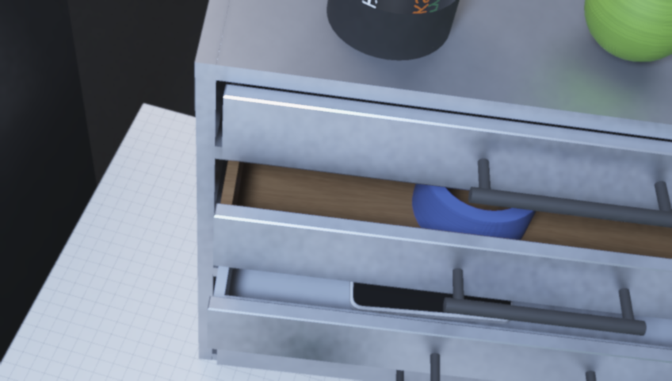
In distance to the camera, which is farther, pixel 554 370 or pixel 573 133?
pixel 554 370

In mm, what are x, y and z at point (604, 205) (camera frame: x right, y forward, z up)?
(179, 577, -10)

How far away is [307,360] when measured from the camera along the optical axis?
844 mm

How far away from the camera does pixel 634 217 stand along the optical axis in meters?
0.577

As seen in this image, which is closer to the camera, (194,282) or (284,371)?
(284,371)

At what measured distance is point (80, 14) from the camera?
2506 mm

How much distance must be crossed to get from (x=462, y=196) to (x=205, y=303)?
25.6 centimetres

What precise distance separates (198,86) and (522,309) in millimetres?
274

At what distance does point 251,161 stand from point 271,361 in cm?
30.5

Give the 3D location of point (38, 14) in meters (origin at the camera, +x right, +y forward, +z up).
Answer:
(-0.320, 0.931, 0.189)

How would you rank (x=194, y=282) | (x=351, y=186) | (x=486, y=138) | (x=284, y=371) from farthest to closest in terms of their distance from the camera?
(x=194, y=282) → (x=284, y=371) → (x=351, y=186) → (x=486, y=138)

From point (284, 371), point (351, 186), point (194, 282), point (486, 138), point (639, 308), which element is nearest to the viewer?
point (486, 138)

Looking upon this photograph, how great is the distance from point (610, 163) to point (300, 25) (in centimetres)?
23.0

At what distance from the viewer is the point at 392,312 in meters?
0.729

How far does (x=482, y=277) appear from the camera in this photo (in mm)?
639

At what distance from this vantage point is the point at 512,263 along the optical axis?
62.2cm

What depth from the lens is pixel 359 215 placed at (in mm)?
693

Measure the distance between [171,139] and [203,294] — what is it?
323 mm

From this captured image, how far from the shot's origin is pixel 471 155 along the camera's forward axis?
59.0cm

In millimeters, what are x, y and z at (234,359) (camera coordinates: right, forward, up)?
(-100, 852, -167)

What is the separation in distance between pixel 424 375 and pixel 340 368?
83mm

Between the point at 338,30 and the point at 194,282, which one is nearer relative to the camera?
the point at 338,30

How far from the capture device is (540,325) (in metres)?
0.745
